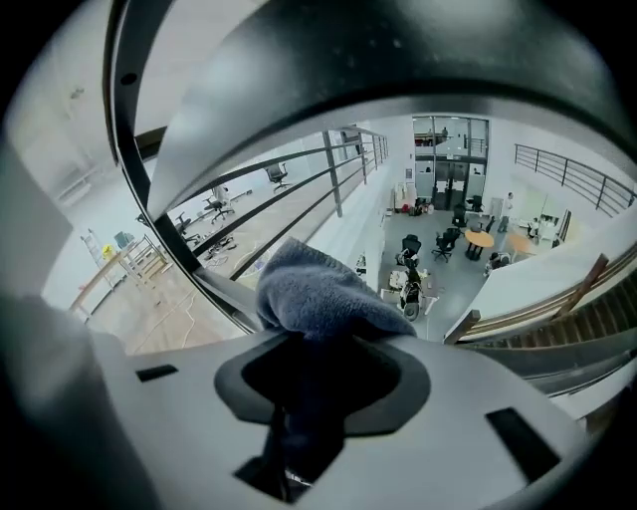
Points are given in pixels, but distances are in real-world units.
Please estimate how far point x=437, y=168 lies from point x=411, y=196.

1.88 meters.

What's the distance between point x=451, y=178 and point x=419, y=254?

4.62 meters.

Range to point x=185, y=270?

0.31 meters.

How much farther from the viewer is point x=437, y=168 than point x=264, y=298?

5.42 meters.

Report the depth value at point x=438, y=290.

3.45 meters.

